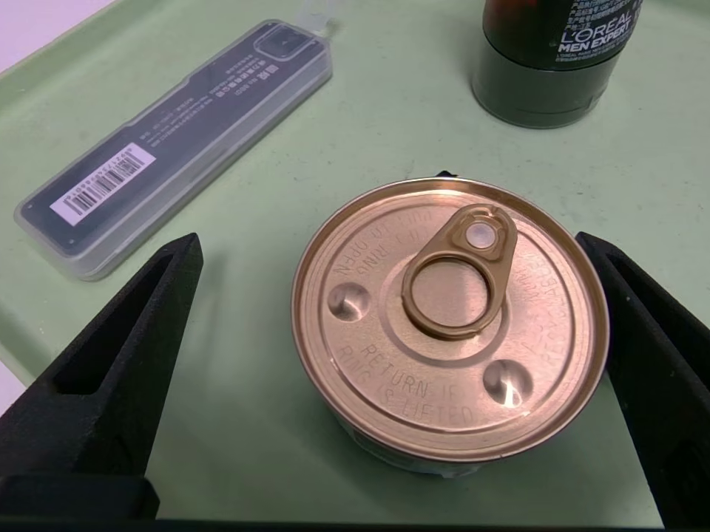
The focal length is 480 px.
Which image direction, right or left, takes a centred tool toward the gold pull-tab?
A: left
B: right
B
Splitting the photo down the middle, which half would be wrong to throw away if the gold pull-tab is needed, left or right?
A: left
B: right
B
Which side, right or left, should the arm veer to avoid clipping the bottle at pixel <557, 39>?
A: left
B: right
A
